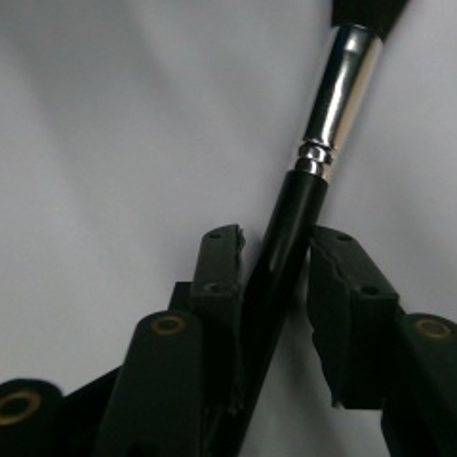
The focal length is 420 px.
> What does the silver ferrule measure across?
1.0 cm
